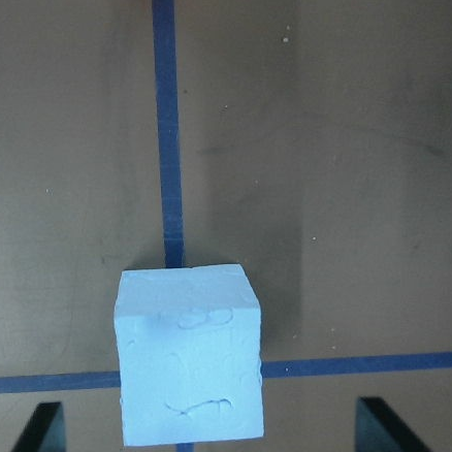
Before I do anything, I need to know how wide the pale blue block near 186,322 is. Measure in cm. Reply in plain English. Edge to edge, the pale blue block near 186,322 spans 5.5 cm.
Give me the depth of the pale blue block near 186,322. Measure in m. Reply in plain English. In this image, the depth of the pale blue block near 186,322 is roughly 0.189 m.
